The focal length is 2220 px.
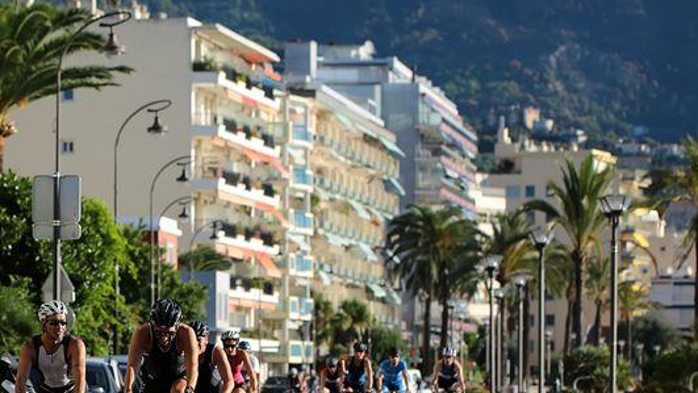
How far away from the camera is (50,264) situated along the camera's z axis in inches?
2351

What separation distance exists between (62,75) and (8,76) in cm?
144

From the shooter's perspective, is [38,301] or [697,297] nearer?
[38,301]

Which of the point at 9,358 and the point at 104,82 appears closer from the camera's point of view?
the point at 9,358

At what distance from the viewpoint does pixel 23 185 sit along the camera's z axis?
61.1 meters

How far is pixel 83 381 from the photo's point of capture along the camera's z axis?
62.3 feet

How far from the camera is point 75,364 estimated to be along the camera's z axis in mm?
18803

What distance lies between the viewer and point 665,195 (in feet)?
254

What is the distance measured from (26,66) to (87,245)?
26.1 feet

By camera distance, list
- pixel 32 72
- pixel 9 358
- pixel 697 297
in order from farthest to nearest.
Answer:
pixel 697 297
pixel 32 72
pixel 9 358

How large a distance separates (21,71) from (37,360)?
38.5 metres

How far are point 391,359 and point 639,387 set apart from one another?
59.5 ft

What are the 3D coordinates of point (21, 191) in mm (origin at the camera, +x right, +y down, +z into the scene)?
(-9016, -146, 60886)

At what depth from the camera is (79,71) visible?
192 ft

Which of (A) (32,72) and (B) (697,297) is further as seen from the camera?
(B) (697,297)

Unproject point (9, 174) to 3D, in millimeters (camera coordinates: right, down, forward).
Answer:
(-9514, -628, 62009)

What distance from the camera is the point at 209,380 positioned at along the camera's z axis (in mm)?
22860

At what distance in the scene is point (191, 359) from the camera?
17.6m

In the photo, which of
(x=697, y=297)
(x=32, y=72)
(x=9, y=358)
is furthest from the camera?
(x=697, y=297)

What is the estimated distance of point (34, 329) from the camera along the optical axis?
169 feet

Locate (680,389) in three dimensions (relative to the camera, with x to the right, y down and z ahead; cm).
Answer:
(780, 455, 5228)

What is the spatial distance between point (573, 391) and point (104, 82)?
17.5m

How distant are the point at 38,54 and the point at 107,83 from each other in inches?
142
